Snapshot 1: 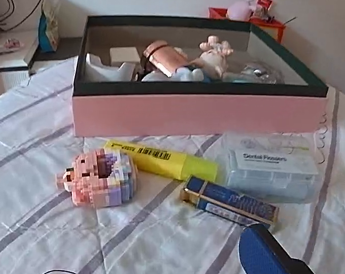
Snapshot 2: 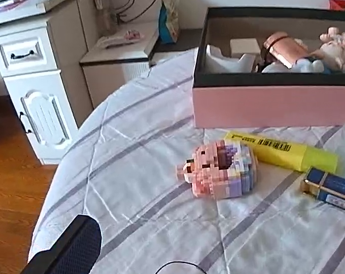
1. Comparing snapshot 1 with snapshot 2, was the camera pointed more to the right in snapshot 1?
yes
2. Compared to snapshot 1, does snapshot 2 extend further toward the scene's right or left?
left
